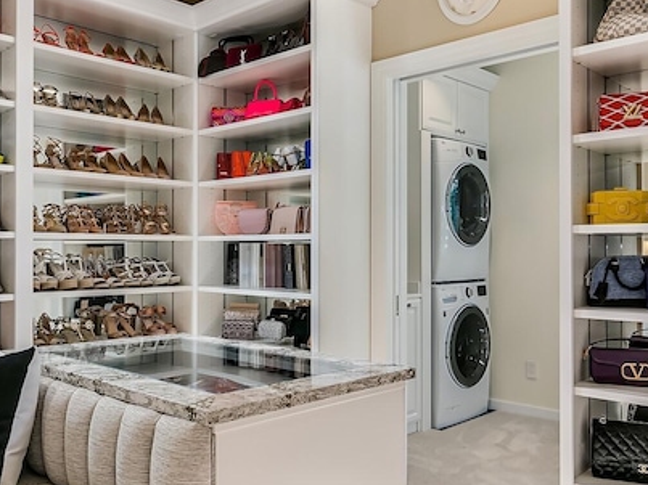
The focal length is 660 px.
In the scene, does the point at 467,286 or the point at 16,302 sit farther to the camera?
the point at 467,286

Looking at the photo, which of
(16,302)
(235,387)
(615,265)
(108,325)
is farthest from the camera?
(108,325)

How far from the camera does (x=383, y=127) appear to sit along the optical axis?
3.50 meters

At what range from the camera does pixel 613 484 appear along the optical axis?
2.32 meters

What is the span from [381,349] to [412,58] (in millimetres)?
1500

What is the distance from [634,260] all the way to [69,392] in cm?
190

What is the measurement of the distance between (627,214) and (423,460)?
2.06m

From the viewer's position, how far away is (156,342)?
233 cm

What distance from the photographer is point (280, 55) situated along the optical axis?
346 cm

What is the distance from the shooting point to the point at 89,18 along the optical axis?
3.60 metres

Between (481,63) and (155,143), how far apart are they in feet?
6.72

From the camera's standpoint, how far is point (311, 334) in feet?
10.8

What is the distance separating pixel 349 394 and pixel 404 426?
0.26 meters

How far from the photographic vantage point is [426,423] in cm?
445

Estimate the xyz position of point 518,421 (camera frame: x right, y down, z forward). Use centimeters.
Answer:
(135, 125, 468)

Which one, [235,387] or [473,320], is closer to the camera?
[235,387]

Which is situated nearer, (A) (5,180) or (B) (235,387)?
(B) (235,387)

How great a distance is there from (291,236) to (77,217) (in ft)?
3.88

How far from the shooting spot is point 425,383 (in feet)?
14.5

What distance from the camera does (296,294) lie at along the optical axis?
3370mm

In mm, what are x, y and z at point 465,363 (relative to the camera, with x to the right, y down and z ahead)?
(988, 854, 4699)

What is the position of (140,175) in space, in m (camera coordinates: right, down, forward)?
(-1.06, -0.39, 3.77)

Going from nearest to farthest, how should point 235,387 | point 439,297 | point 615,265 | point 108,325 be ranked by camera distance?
point 235,387
point 615,265
point 108,325
point 439,297
